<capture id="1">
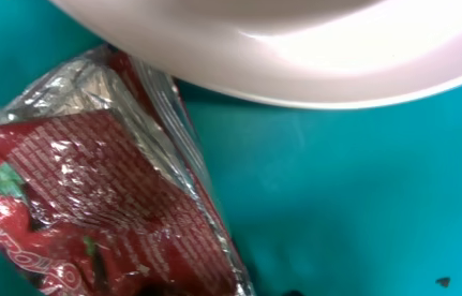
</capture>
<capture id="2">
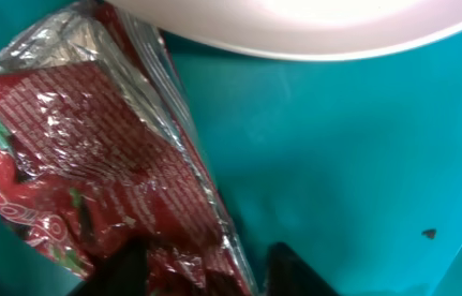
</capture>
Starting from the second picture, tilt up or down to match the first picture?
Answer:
Up
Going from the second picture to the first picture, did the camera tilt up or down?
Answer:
Up
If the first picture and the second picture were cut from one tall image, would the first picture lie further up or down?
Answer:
Up
